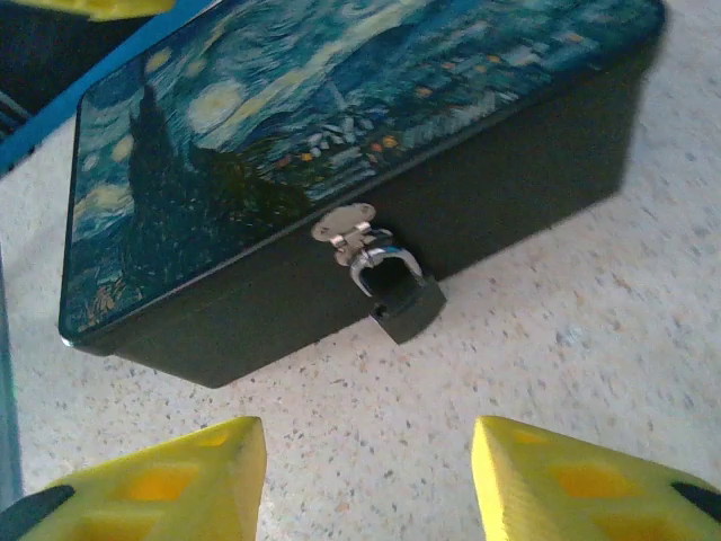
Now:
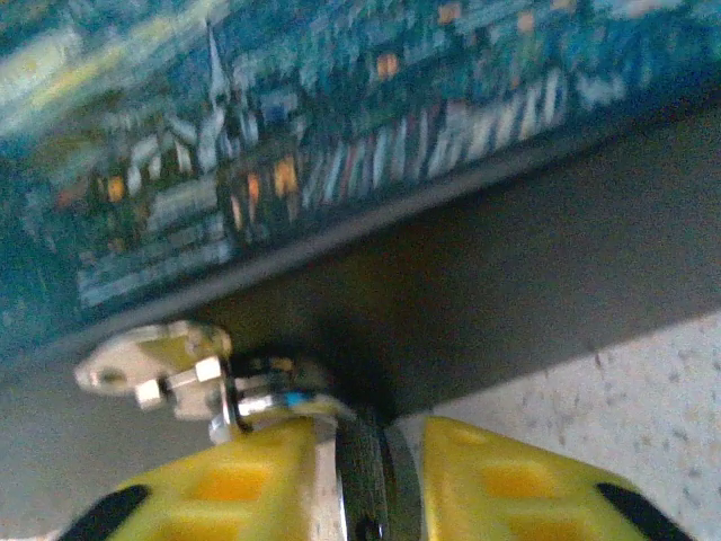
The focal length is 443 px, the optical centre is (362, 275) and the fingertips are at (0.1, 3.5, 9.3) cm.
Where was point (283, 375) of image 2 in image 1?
[387, 237]
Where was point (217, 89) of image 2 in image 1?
[345, 108]
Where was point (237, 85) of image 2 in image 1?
[354, 105]
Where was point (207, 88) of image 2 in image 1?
[338, 107]
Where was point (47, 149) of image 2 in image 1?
[258, 145]
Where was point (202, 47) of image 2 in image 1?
[324, 87]
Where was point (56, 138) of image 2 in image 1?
[261, 139]
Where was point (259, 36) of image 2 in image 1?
[357, 80]
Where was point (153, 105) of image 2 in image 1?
[310, 117]
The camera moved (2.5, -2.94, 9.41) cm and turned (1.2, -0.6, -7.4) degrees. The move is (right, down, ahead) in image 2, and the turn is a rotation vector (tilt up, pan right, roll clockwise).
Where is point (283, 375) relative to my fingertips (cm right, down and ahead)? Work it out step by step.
Match in image 1: (387, 237)
Lens distortion: small
Corrected for the turn = (387, 237) rotated by (-1.2, 0.6, 7.4) degrees = (396, 250)
Parallax in y = 250 - 375 = -125 px
Pixels from centre = 250 - 275 = -25 px
Depth = (focal length * move down - pixels from centre * move ahead) / parallax = (443 * (-2.94) - (-25) * 9.41) / (-125) = (-1302.42 - (-235.25)) / (-125) = -1067.17 / (-125) = 8.5 cm
Right of the camera = (x - centre x) * depth / focal length = (283 - 362) * 8.5 / 443 = -1.5 cm
Down from the camera = (y - centre y) * depth / focal length = (375 - 275) * 8.5 / 443 = 1.9 cm
From the fingertips = (right, down, depth) - fingertips = (-1.5, 1.9, 8.5) - (0.1, 3.5, 9.3) = (-1.6, -1.6, -0.8) cm
If I closed now, would that point be between the fingertips? maybe
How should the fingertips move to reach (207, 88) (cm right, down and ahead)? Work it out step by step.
Match in image 1: (338, 107)
Lens distortion: small
Corrected for the turn = (338, 107) rotated by (-1.2, 0.6, 7.4) degrees = (364, 116)
Parallax in x = 364 - 207 = 157 px
Pixels from centre = 364 - 362 = 2 px
Depth = (focal length * move right - pixels from centre * move ahead) / parallax = (443 * 2.5 - 2 * 9.41) / 157 = (1107.5 - 18.82) / 157 = 1088.68 / 157 = 6.9 cm
Right of the camera = (x - centre x) * depth / focal length = (207 - 362) * 6.9 / 443 = -2.4 cm
Down from the camera = (y - centre y) * depth / focal length = (88 - 275) * 6.9 / 443 = -2.9 cm
From the fingertips = (right, down, depth) - fingertips = (-2.4, -2.9, 6.9) - (0.1, 3.5, 9.3) = (-2.5, -6.4, -2.4) cm
If I closed now, would that point be between the fingertips? no
